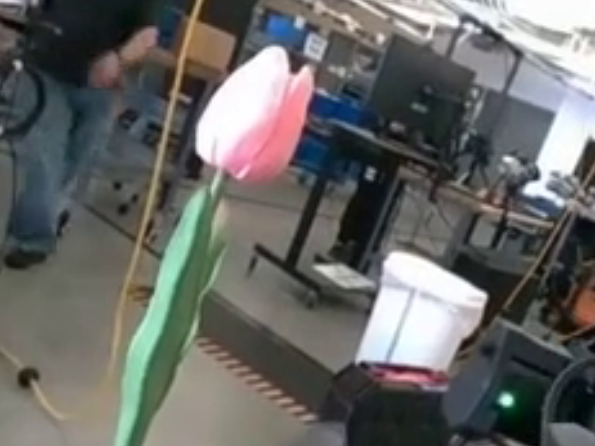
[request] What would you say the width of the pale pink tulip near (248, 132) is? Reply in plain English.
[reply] 3.2 cm
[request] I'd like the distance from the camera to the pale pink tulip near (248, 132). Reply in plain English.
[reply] It's roughly 26.0 cm from the lens.
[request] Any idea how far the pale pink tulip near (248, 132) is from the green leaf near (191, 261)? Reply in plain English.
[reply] Straight line: 4.4 cm.
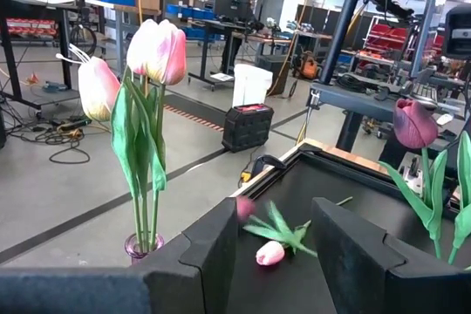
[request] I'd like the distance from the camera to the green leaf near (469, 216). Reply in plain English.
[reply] It's roughly 25.7 cm from the lens.
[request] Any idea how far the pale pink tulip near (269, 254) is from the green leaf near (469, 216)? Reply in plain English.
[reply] Straight line: 27.0 cm.
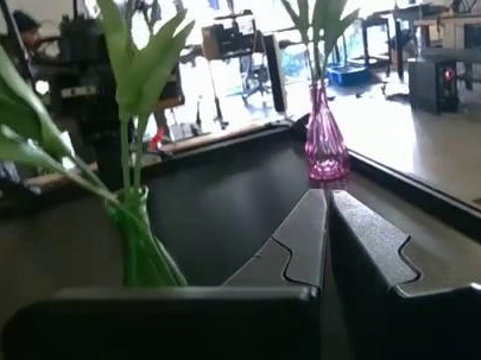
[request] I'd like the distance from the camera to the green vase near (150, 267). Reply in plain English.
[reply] It's roughly 31.9 cm from the lens.
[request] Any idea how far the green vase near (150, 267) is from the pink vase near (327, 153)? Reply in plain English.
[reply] Straight line: 32.5 cm.
